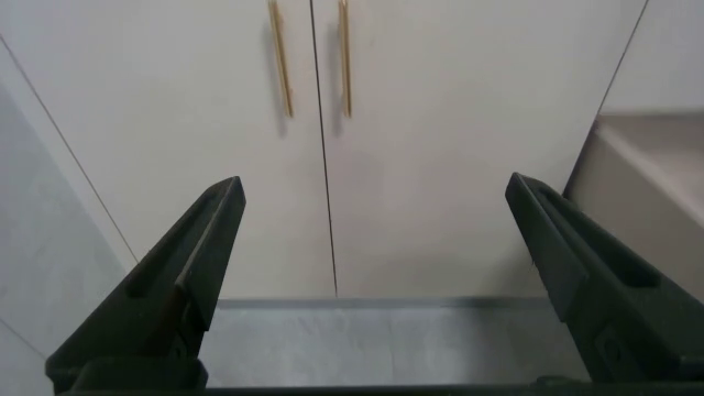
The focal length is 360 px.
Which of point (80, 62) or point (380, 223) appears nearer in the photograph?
point (80, 62)

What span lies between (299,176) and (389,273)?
0.29 metres

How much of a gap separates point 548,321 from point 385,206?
20.90 inches

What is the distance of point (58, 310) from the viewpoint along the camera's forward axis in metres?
0.56

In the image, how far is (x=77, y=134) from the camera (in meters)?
0.51

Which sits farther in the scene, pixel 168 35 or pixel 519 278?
pixel 519 278

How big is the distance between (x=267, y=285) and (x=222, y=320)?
19.9 centimetres

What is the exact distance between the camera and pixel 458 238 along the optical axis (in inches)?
25.70

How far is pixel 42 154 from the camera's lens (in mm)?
525

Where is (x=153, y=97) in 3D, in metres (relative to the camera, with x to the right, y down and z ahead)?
(-0.261, -0.135, 0.476)

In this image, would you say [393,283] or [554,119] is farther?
[393,283]

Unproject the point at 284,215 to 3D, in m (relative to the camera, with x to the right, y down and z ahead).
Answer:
(-0.110, 0.028, 0.609)

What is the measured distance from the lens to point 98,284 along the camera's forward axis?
63.4 centimetres

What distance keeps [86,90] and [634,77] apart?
28.65 inches

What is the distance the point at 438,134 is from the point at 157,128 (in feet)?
1.31

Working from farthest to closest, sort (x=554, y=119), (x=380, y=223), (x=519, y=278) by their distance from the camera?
(x=519, y=278) > (x=380, y=223) > (x=554, y=119)

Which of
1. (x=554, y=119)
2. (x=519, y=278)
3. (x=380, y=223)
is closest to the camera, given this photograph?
(x=554, y=119)

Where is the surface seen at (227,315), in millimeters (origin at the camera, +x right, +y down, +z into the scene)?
(-289, 277, 845)

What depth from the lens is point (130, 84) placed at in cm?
46.6

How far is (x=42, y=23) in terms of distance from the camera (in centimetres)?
42.1

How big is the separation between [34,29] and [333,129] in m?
0.38

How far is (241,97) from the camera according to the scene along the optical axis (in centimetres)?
47.6

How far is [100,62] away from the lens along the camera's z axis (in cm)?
44.8
